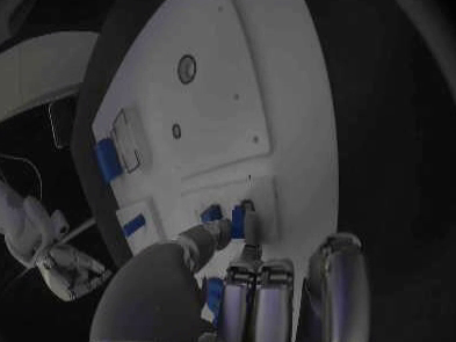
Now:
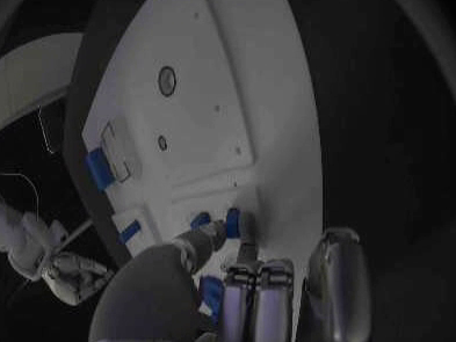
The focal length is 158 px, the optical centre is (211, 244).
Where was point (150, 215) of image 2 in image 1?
[156, 208]
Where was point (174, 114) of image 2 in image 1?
[191, 102]
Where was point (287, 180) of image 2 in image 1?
[302, 174]
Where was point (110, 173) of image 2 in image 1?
[118, 163]
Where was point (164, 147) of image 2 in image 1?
[178, 136]
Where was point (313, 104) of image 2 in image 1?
[330, 100]
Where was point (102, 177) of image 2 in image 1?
[109, 168]
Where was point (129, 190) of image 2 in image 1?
[136, 182]
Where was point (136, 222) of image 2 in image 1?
[141, 215]
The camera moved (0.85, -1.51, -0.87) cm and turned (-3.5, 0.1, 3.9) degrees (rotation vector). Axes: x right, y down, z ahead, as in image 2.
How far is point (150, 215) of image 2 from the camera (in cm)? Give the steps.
Same point in image 1: (156, 208)
Lens distortion: too large to triangulate
Depth ≈ 24.5 cm
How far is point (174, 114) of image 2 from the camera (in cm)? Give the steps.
Same point in image 1: (191, 102)
Lens distortion: too large to triangulate
Depth ≈ 12.6 cm
